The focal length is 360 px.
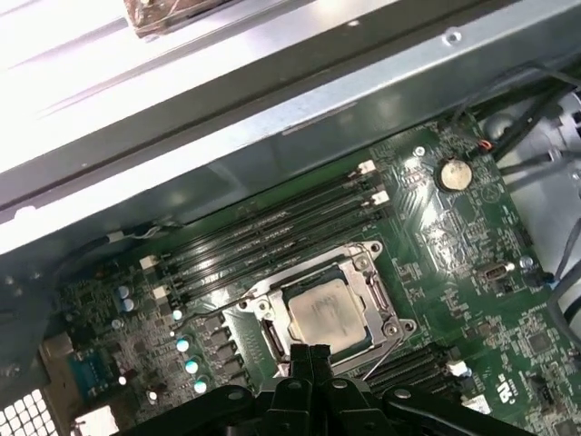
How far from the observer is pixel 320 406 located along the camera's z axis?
11.3cm

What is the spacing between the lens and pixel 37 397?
196mm

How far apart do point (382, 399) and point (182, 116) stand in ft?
0.322

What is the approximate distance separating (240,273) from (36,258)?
0.113 meters

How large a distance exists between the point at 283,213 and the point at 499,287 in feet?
0.483

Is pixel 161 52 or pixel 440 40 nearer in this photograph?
pixel 440 40

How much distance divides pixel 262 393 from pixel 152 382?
0.511 feet

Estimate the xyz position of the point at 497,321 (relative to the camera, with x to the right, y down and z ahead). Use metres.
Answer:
(0.137, 0.065, 0.234)

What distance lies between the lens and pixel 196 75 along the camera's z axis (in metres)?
0.266

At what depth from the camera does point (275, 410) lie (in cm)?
9.7

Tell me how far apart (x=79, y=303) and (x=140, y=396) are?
0.241 ft

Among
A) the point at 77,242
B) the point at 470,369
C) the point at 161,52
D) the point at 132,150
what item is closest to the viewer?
the point at 132,150

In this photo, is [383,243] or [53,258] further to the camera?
[383,243]

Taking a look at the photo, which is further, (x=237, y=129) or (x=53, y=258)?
(x=53, y=258)

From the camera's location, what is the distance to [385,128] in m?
0.210

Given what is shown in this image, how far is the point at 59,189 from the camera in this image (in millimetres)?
89

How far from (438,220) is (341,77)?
0.174 m

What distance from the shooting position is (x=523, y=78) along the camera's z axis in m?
0.235

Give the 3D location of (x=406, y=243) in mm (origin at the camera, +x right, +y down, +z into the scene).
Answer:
(77, 14, 236)

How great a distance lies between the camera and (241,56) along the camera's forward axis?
0.266m

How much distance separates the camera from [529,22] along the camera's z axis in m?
0.089

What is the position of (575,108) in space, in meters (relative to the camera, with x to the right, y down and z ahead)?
(0.190, -0.075, 0.236)

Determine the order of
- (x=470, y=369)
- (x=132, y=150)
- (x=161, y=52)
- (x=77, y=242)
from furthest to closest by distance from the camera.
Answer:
(x=161, y=52)
(x=470, y=369)
(x=77, y=242)
(x=132, y=150)
